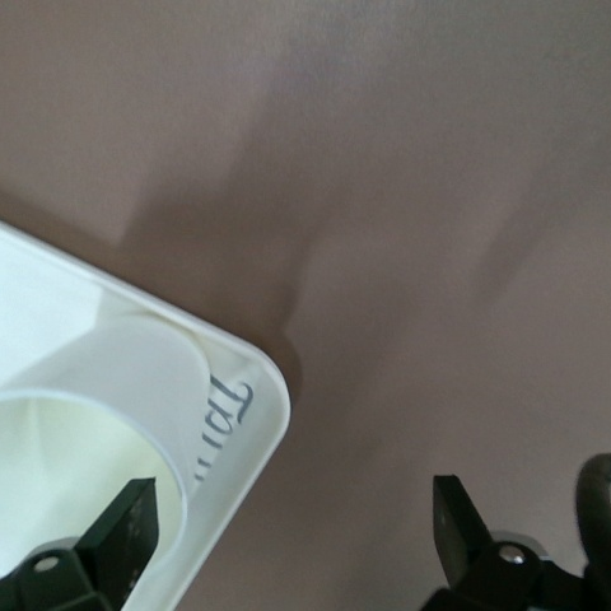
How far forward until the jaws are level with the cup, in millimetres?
16 mm
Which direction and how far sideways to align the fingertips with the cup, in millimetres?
Left 96 mm
